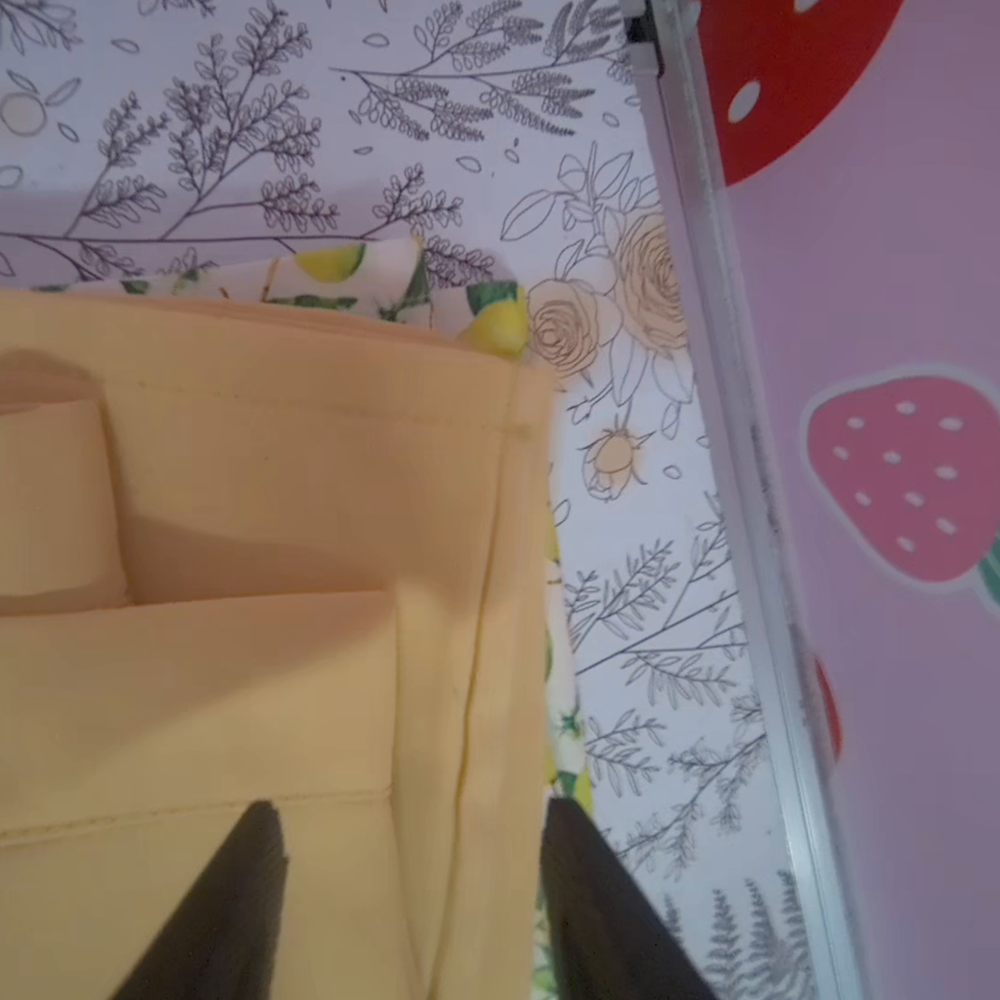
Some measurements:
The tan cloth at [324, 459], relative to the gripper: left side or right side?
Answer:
left
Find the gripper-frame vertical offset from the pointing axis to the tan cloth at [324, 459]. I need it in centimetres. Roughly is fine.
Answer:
up: 4 centimetres
